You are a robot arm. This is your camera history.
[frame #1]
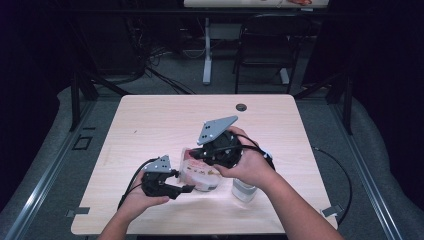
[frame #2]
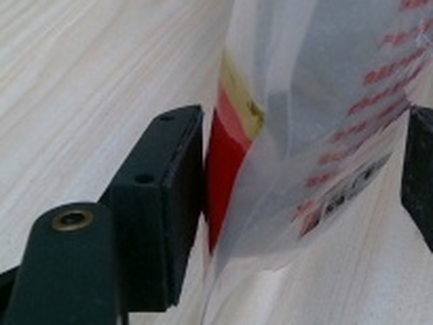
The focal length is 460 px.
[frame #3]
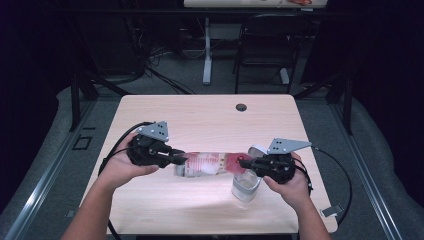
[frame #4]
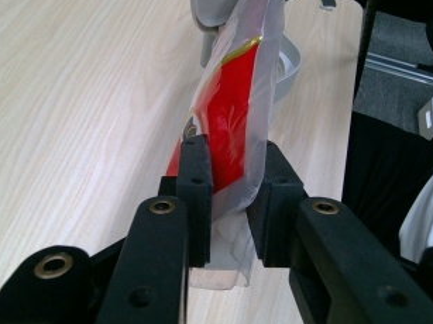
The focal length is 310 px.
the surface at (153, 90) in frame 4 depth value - 15.0 inches
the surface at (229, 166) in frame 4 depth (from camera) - 3.9 inches
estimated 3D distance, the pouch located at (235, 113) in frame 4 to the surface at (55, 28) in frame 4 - 16.6 inches
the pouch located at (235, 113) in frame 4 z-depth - 4.0 inches
